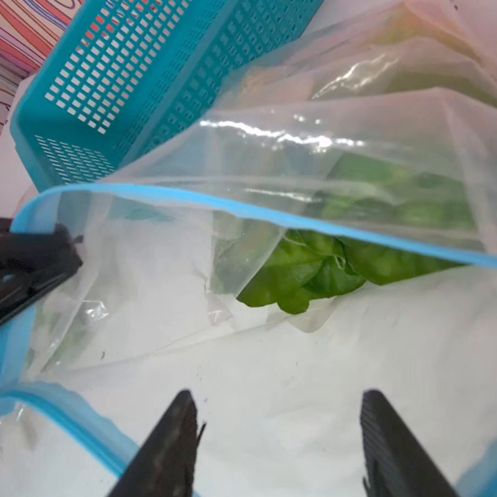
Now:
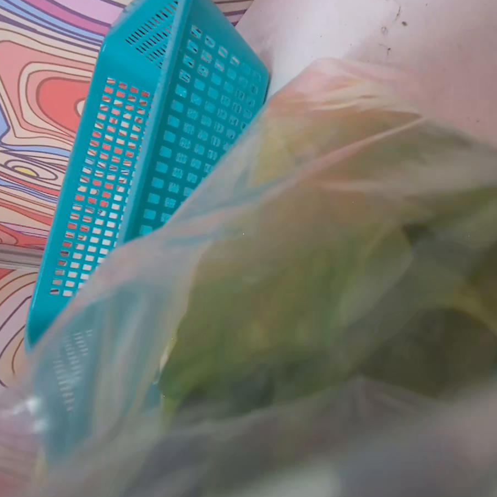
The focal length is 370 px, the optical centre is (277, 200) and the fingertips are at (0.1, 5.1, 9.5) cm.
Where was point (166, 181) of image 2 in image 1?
[229, 42]
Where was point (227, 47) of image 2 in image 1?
out of view
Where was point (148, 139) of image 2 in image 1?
out of view
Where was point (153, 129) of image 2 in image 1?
out of view
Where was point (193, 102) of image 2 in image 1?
out of view
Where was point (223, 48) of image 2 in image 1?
out of view
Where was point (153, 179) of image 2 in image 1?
[221, 36]
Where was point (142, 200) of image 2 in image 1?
[209, 48]
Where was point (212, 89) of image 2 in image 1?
out of view
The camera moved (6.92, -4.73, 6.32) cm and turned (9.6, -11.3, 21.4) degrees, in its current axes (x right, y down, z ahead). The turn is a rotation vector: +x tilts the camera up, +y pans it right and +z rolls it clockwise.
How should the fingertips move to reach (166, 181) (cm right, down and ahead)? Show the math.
Match in image 1: (229, 42)
Lens distortion: small
Corrected for the turn = (229, 42) rotated by (-9.6, 11.3, -21.4) degrees = (262, 125)
Disparity in x = 262 - 166 = 96 px
Pixels from centre = 262 - 277 = -15 px
Depth = (focal length * move right - pixels from centre * move ahead) / disparity = (370 * 6.92 - (-15) * 6.32) / 96 = (2560.4 - (-94.8)) / 96 = 2655.2 / 96 = 27.7 cm
Right of the camera = (x - centre x) * depth / focal length = (166 - 277) * 27.7 / 370 = -8.3 cm
Down from the camera = (y - centre y) * depth / focal length = (181 - 200) * 27.7 / 370 = -1.4 cm
Offset = (right, down, depth) - fingertips = (-8.3, -1.4, 27.7) - (0.1, 5.1, 9.5) = (-8.4, -6.5, 18.2) cm
Would closing now pinch that exact spot? no
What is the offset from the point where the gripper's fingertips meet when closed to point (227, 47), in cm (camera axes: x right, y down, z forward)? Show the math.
Match in image 1: out of view, so can't triangulate
Estimated depth ~ 29.8 cm
Right of the camera ~ -4.0 cm
Down from the camera ~ -11.5 cm
Offset = (right, down, depth) - fingertips = (-4.0, -11.5, 29.8) - (0.1, 5.1, 9.5) = (-4.1, -16.6, 20.3) cm
Would closing now pinch that exact spot? no
